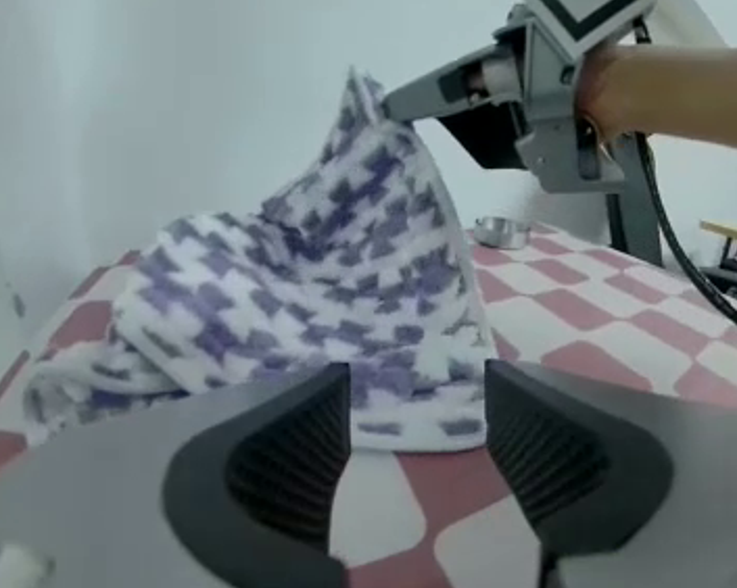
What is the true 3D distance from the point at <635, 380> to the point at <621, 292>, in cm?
18.3cm.
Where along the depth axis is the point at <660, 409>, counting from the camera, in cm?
5.3cm.
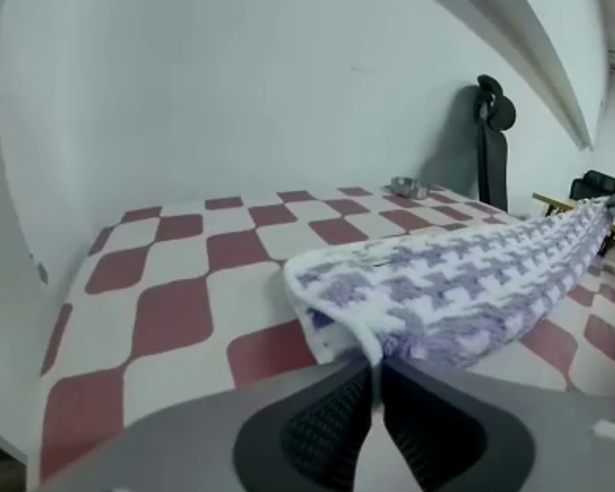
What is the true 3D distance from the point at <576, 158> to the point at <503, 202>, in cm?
237.5cm.
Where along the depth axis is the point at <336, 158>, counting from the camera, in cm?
55.9cm.
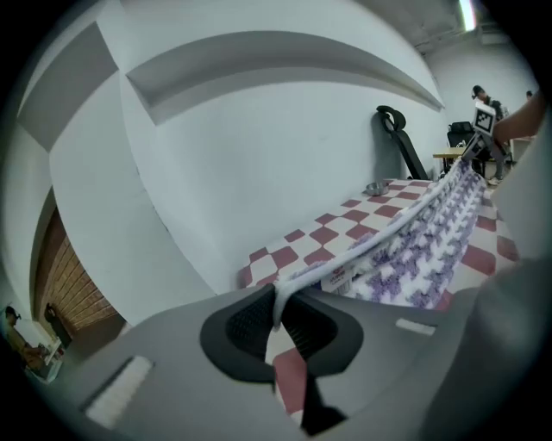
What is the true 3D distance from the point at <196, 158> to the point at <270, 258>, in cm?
40.7cm.
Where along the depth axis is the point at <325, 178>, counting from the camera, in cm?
52.4cm.
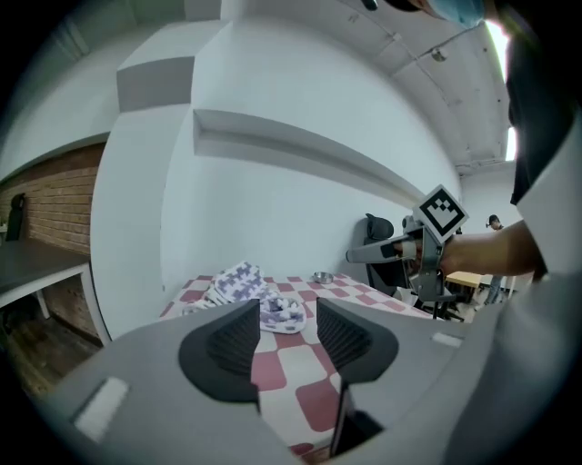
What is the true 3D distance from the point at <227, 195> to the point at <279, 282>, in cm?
47.5cm.
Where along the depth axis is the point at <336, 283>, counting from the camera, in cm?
62.7cm.
